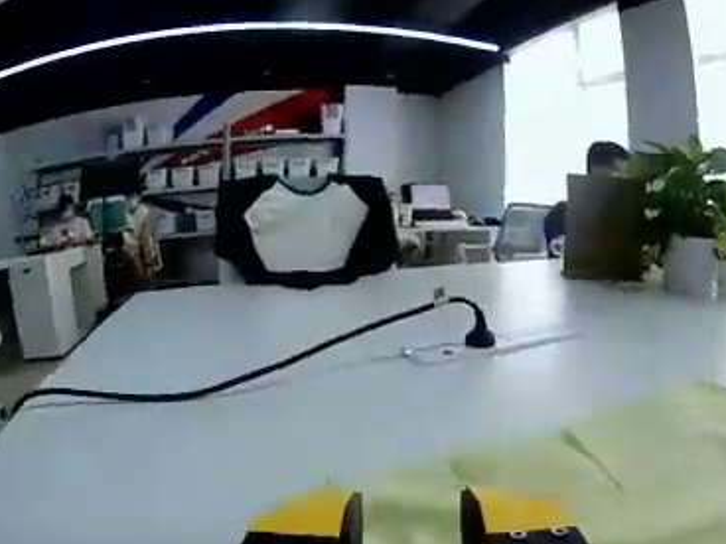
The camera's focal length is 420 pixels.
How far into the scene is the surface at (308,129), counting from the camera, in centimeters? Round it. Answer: Around 508 cm.
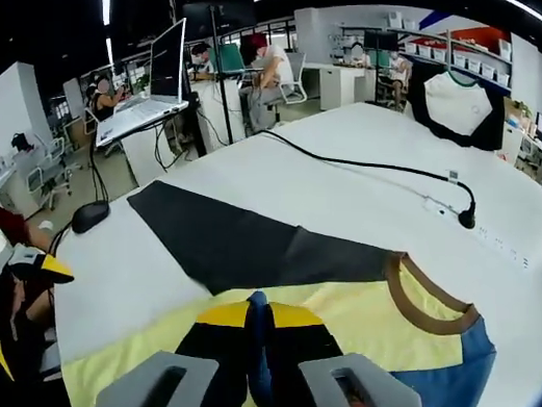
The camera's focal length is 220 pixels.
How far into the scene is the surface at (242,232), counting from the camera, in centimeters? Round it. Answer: Around 29 cm.
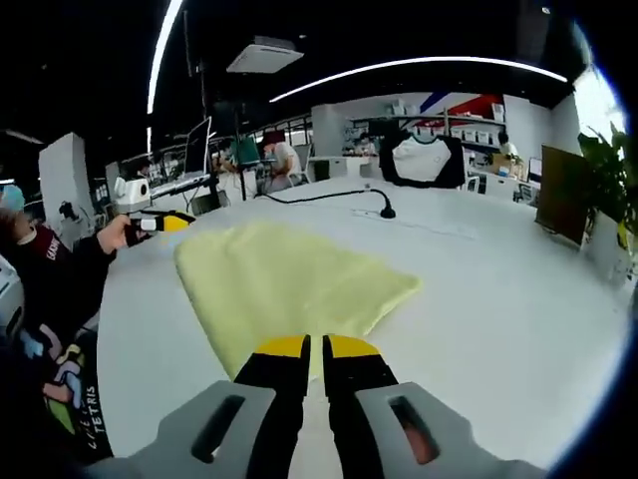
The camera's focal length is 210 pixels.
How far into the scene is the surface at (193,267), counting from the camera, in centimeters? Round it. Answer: Around 30 cm.
